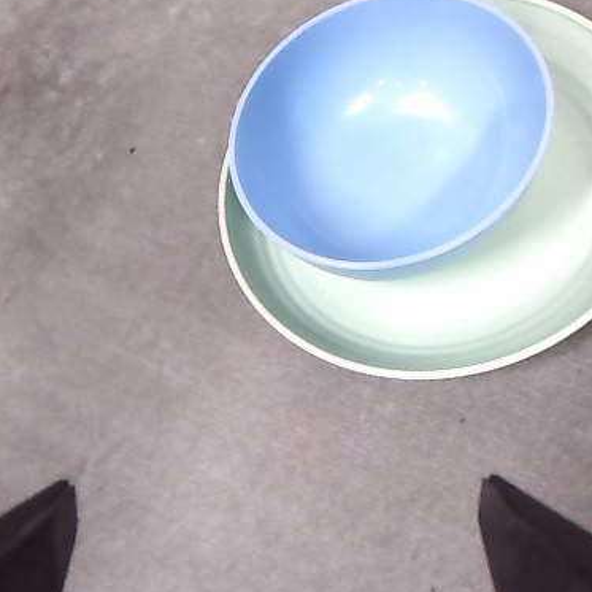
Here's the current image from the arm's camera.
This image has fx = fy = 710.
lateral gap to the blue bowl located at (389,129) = right: 6 centimeters
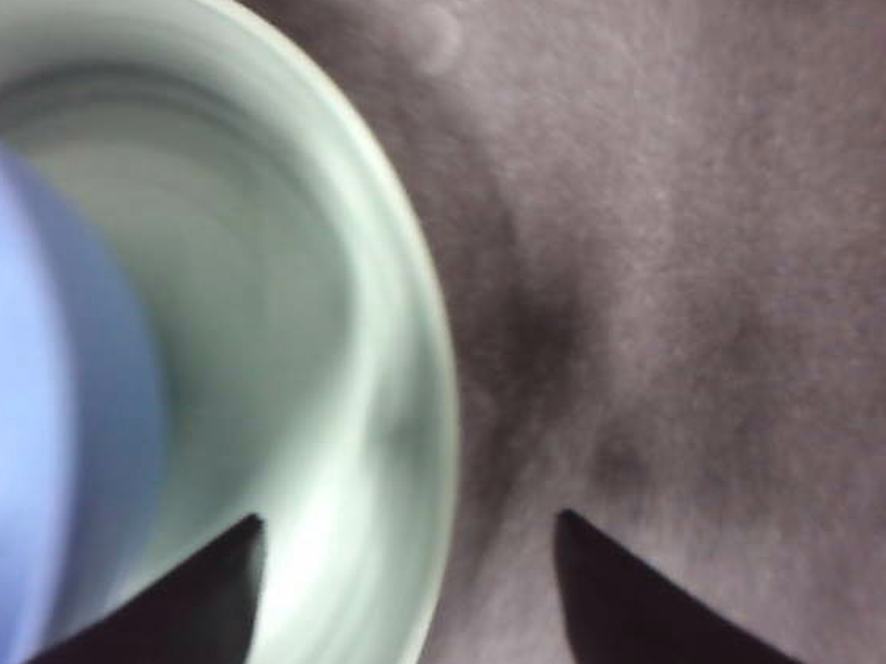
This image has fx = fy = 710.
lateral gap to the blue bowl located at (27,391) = left: 9 centimeters
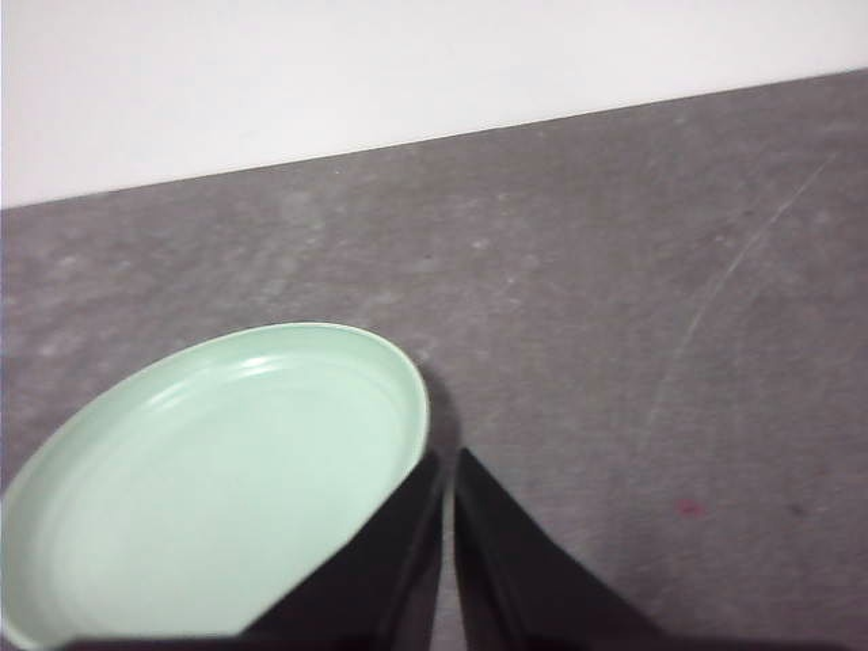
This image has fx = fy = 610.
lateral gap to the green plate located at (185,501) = left: 13 centimeters
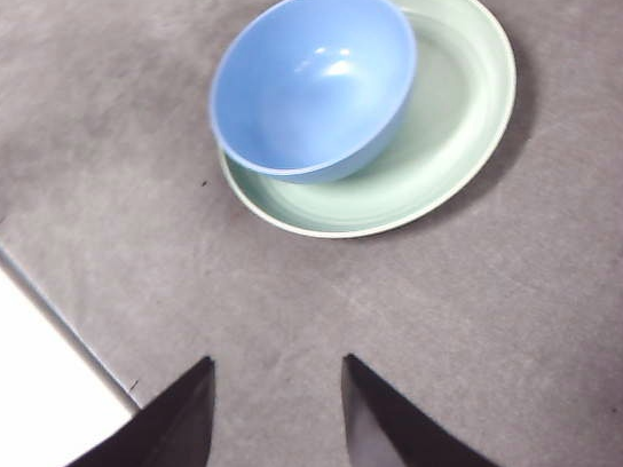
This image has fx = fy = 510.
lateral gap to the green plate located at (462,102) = right: 12 centimeters
